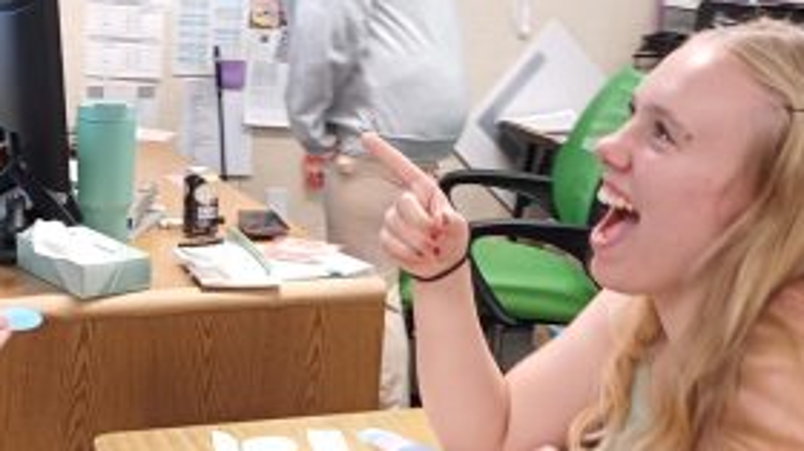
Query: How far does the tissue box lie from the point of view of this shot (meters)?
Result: 2.01
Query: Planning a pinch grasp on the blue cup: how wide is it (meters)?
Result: 0.08
